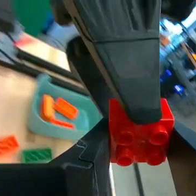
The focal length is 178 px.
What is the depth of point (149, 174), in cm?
190.0
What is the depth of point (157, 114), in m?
0.076
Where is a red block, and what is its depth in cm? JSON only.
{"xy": [140, 132], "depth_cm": 8.7}
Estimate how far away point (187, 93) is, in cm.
329.0
